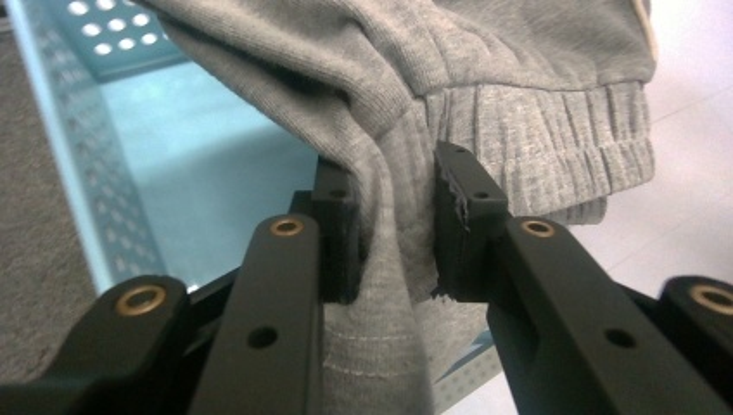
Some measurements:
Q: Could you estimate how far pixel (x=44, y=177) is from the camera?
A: 102 cm.
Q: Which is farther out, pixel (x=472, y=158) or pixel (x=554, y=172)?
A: Pixel (x=554, y=172).
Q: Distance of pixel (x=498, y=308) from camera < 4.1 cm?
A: Nope.
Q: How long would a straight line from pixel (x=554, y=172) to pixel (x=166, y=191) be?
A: 23 cm.
